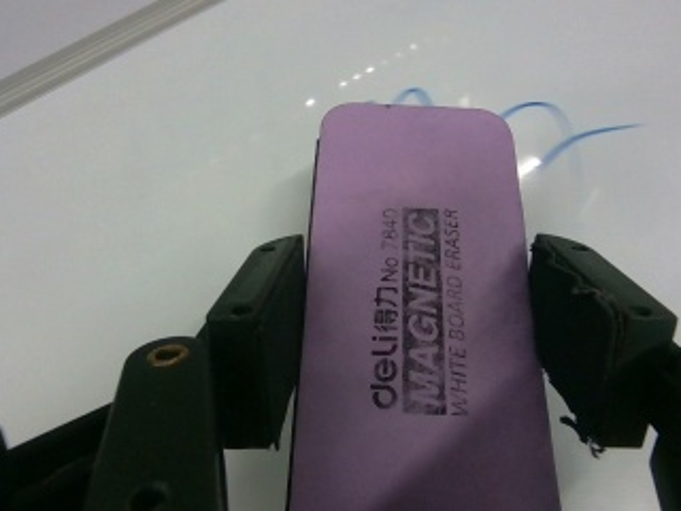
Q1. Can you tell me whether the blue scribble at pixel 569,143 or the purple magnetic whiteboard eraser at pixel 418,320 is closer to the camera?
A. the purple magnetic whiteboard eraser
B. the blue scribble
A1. A

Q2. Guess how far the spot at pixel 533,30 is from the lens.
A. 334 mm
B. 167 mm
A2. B

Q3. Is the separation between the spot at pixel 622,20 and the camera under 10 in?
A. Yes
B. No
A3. A

